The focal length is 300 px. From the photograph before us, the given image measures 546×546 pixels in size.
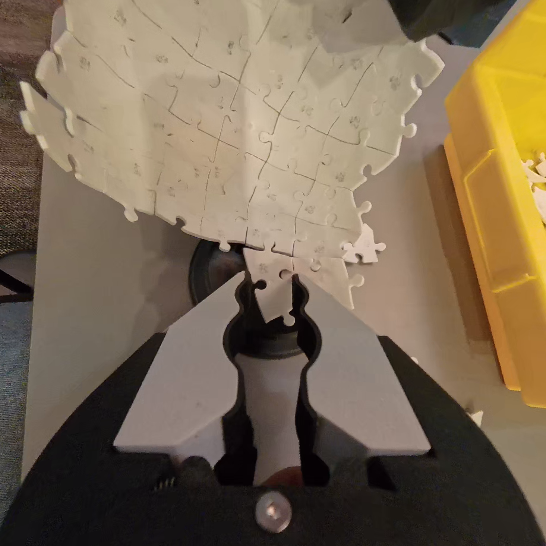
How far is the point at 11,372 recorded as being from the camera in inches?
6.47

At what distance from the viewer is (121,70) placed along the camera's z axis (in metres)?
0.114

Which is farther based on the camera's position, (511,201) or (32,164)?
(32,164)

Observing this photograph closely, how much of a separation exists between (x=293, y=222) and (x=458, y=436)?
0.403 feet

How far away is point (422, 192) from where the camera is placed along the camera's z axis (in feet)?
0.738

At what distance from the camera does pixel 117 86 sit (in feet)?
0.376

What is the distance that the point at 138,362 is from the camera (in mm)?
81

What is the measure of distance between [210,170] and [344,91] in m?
0.069

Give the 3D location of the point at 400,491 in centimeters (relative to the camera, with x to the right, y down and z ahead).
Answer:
(2.4, 4.1, 5.1)

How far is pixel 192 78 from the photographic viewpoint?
13.0 centimetres

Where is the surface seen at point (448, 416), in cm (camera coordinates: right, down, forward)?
(4.1, 3.4, 6.6)

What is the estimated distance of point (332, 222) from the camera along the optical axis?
160mm

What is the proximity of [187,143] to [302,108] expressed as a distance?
56 mm

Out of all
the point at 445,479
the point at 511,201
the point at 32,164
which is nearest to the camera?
the point at 445,479

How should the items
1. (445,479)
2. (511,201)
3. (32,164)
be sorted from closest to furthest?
(445,479)
(511,201)
(32,164)

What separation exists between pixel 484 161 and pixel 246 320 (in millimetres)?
166

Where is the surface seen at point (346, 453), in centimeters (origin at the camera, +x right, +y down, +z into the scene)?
(1.6, 4.0, 6.2)

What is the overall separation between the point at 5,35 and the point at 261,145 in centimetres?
143.3

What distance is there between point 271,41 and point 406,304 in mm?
152

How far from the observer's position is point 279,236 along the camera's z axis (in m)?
0.163

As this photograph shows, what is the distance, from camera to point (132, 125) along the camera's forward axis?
0.402ft

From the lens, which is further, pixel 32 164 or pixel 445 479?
pixel 32 164
